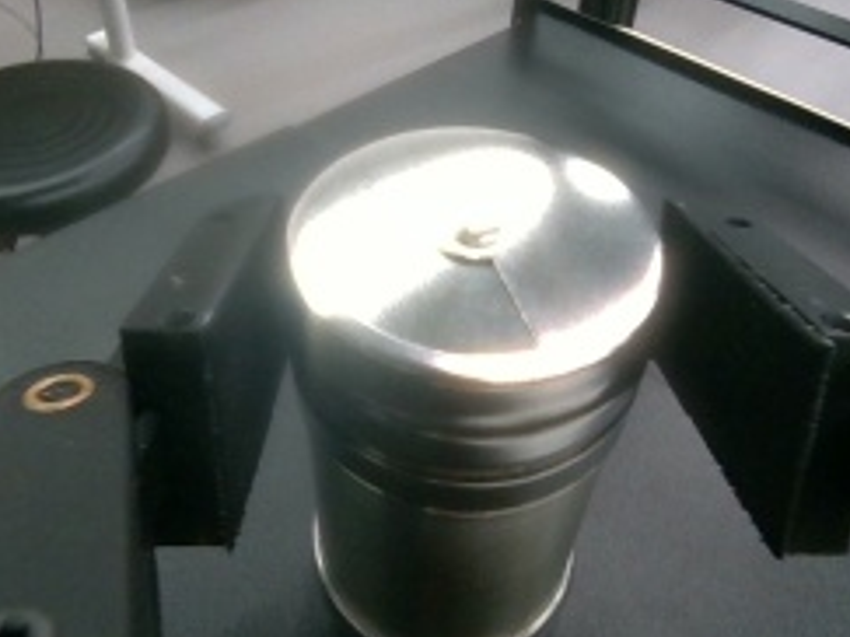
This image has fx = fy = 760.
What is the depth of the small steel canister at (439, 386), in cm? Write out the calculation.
Physical size ≈ 3.3 cm
Endpoints: (302, 386), (634, 386)
Size in the image = 634 − 302 = 332 px
Distance = focal length × physical size / size in the image = 760 × 3.3 / 332 = 7.6 cm
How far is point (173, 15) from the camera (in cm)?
199.7
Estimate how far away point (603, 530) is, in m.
0.138
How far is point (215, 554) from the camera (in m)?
0.133
